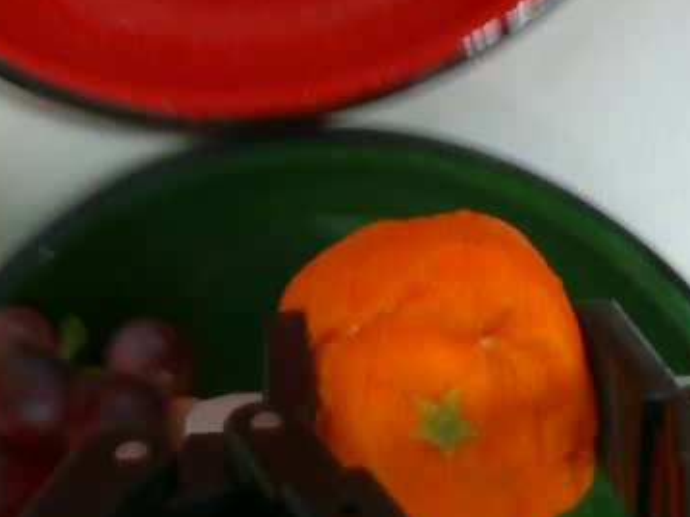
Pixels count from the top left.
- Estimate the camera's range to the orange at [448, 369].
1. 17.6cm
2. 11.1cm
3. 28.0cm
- 1. 17.6cm
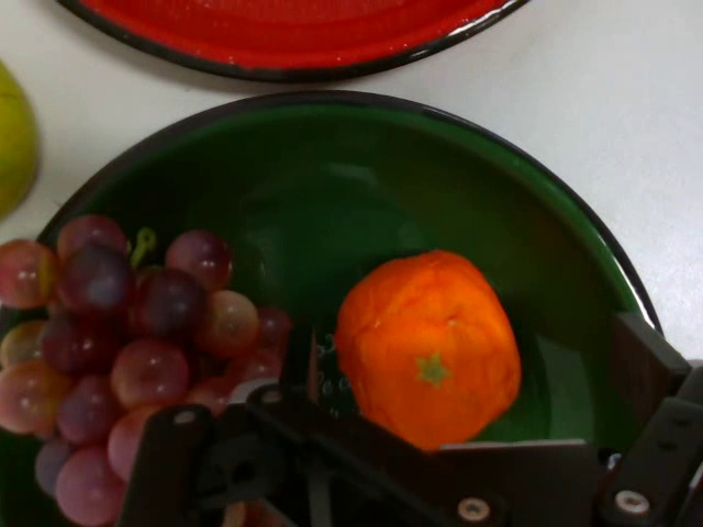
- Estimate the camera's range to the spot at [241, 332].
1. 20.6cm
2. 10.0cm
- 1. 20.6cm
